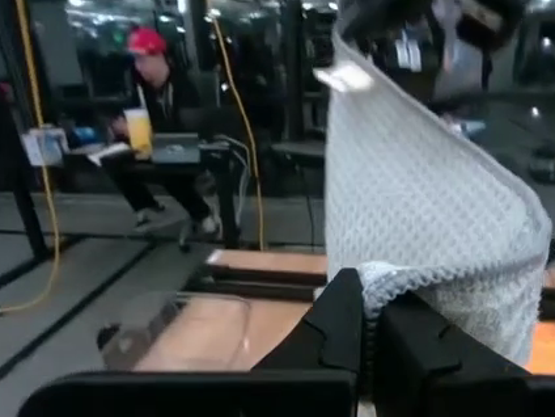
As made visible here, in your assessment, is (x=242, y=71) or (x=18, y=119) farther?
(x=242, y=71)

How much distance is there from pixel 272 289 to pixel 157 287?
1860mm

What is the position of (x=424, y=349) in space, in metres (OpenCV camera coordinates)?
(0.022, 0.021, 0.062)

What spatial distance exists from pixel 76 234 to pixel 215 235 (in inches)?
43.77

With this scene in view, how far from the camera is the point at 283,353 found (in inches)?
2.48

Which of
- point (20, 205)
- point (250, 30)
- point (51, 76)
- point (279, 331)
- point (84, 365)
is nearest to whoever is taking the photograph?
point (279, 331)

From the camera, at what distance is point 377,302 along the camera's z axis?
0.273 feet

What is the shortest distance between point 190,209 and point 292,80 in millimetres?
1682

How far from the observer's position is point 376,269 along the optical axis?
0.10 m

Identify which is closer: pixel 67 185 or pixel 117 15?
pixel 117 15

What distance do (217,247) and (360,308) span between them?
2.81m

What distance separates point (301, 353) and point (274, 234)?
108.30 inches

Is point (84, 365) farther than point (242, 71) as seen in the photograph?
No

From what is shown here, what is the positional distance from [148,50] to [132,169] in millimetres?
891

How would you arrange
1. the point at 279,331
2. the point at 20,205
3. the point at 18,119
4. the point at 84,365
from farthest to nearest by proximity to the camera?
the point at 20,205, the point at 18,119, the point at 84,365, the point at 279,331

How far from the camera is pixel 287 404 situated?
0.04 metres

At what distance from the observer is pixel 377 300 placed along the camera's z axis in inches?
3.28

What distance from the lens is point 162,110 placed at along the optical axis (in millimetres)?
2464

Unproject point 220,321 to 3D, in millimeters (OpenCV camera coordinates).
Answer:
(-92, 186, 708)

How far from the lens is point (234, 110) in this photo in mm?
2334

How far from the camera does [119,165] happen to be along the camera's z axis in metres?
2.08

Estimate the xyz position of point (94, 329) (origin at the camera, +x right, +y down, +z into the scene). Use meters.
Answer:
(-0.885, 0.594, 2.168)

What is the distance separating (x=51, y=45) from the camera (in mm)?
3656
